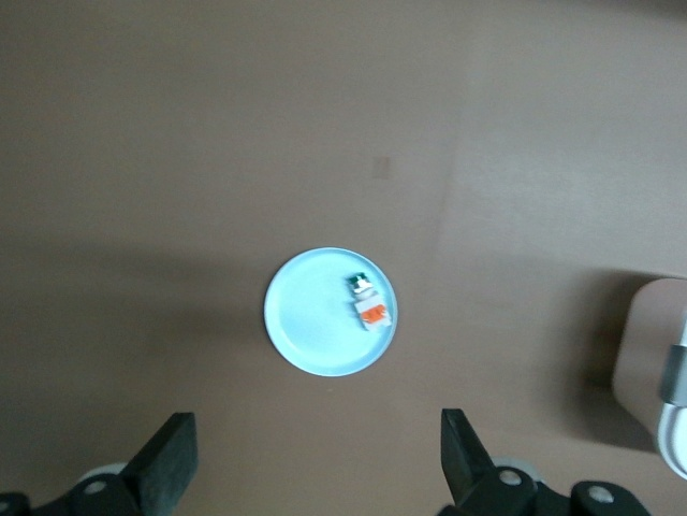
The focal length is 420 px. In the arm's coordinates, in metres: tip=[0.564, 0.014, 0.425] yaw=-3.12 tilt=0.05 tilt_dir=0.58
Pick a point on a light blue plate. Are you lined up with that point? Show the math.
Light blue plate: at (316, 330)
Where the gripper would land: (354, 271)
Offset right in the image ~ -0.056 m
Offset up in the image ~ -0.085 m
Image right, in the arm's axes = (cos(yaw), sin(yaw)) = (cos(-3.12), sin(-3.12)) = (-1.000, -0.022)
Image up, in the arm's axes = (-sin(yaw), cos(yaw)) = (0.022, -1.000)
Move = offset right * image right + offset up * image up = -0.056 * (-1.000, -0.022) + (-0.085) * (0.022, -1.000) = (0.054, 0.086) m
Goal = tip + move = (0.564, 0.014) + (0.054, 0.086) = (0.618, 0.100) m
Length of the move = sqrt(0.054**2 + 0.086**2) = 0.102 m
Lined up (within 0.02 m)? 0.102 >= 0.02, so no
